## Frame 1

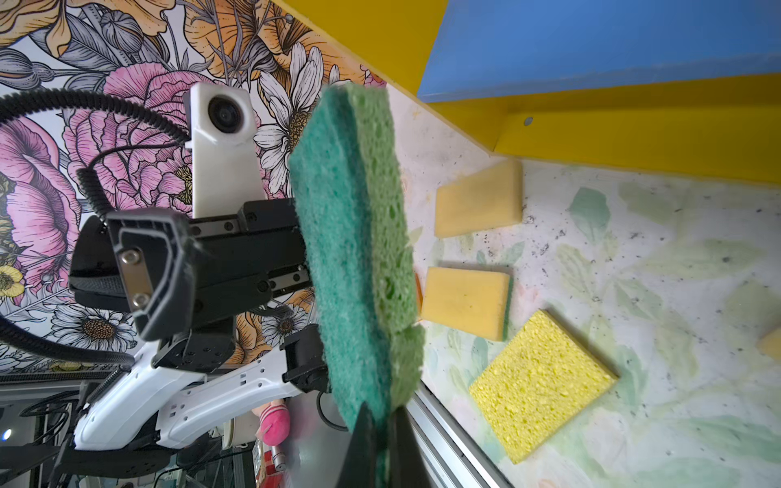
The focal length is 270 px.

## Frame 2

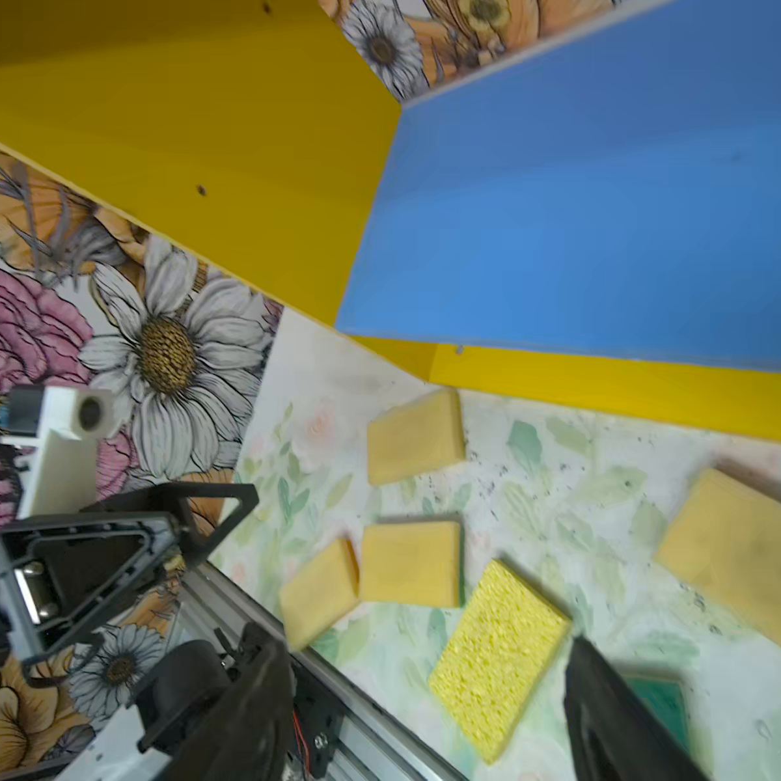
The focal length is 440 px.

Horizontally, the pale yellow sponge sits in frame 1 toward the right.
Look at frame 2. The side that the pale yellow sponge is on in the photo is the right.
